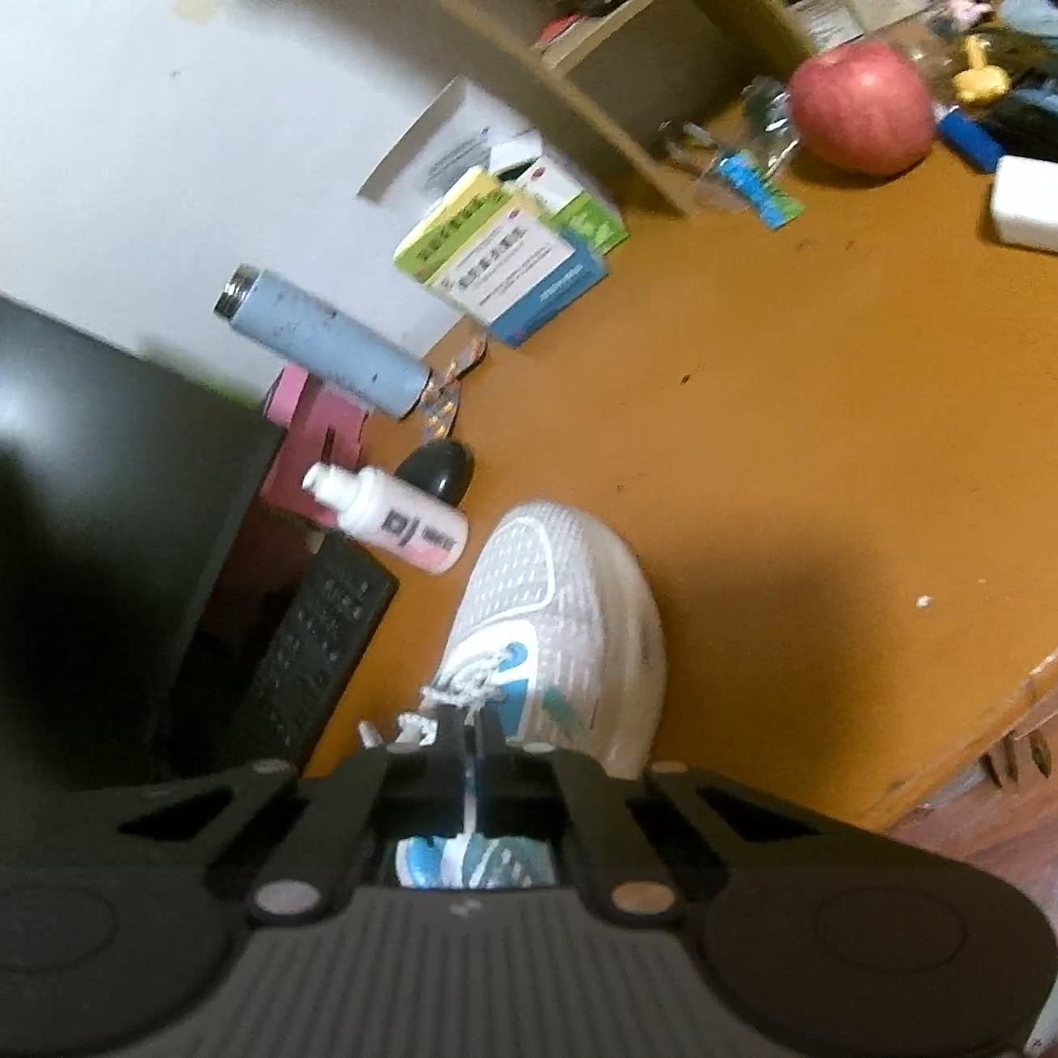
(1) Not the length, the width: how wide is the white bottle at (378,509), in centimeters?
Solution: That'd be about 4.4 cm.
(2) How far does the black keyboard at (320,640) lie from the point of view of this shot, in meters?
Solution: It's about 0.483 m away.
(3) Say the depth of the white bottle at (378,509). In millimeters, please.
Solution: Somewhere near 369 mm.
